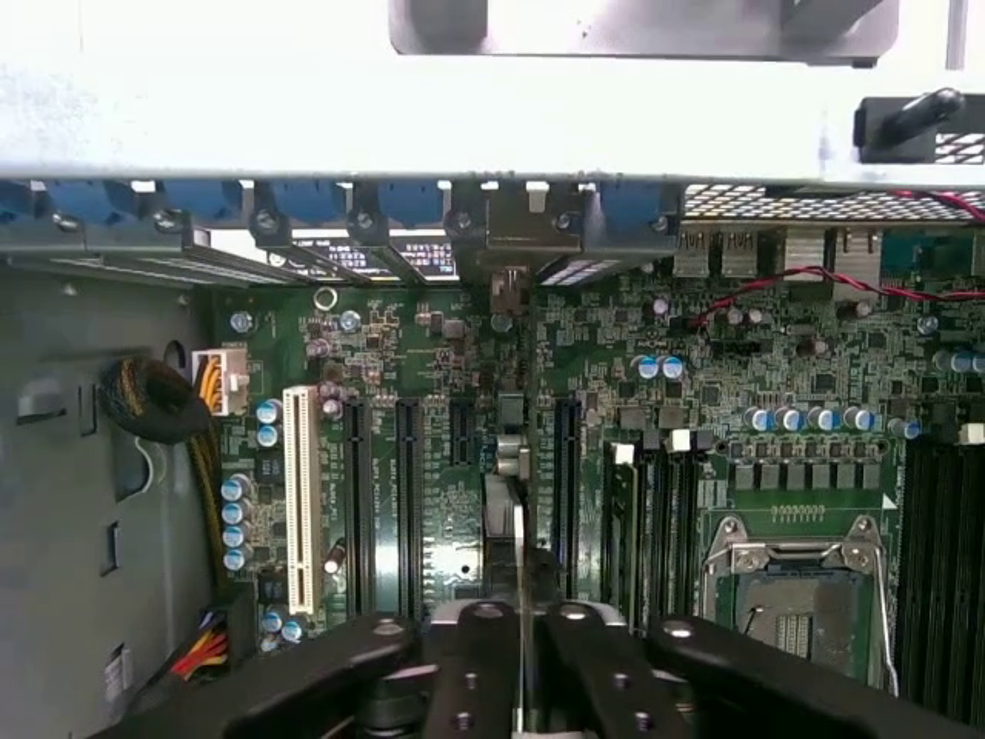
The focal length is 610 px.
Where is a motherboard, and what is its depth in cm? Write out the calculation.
Position in the image: (702, 462)
Edges: (222, 424), (905, 466)
Span in the image = √((905 − 222)² + (466 − 424)²) = 684 px
Physical span ≈ 27.5 cm
Distance from the camera = focal length × physical span ÷ span in the image = 610 × 27.5 ÷ 684 = 24.5 cm
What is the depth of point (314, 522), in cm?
23.1
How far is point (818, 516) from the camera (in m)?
0.245
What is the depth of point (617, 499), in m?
0.233
